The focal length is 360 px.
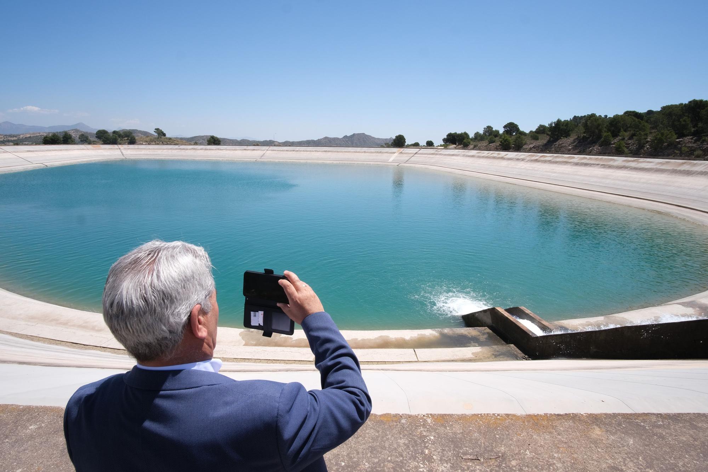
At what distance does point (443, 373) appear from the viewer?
4582 millimetres

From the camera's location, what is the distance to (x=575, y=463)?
2562 mm

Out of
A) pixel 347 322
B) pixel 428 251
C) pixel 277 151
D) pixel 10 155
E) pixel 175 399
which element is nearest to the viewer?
pixel 175 399

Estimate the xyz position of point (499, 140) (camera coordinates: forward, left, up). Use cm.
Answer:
(5656, -2267, 1482)

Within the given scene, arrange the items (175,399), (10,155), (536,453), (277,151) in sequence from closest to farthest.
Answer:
(175,399)
(536,453)
(10,155)
(277,151)

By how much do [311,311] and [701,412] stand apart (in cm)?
382

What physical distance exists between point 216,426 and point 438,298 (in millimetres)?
9498

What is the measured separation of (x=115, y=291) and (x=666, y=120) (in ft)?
173

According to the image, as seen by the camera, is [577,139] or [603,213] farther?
[577,139]

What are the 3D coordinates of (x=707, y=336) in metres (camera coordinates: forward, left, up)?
(5.79, -5.64, -1.60)

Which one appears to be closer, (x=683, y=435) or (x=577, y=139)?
(x=683, y=435)

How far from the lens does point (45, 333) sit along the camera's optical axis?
6.76 metres

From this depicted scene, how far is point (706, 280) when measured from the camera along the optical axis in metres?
11.6

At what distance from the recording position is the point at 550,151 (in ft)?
157

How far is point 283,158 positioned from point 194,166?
49.1 feet

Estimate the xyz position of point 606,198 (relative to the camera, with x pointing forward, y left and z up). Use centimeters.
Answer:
(2673, -1865, 278)

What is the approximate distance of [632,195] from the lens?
26.2 m

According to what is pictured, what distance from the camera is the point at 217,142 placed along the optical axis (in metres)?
68.8

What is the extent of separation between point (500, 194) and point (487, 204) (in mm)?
5230

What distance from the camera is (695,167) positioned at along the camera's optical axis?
25.3 meters

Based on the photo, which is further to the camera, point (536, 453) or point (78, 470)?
point (536, 453)

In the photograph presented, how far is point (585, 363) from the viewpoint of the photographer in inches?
211

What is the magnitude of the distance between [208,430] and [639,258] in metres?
17.2
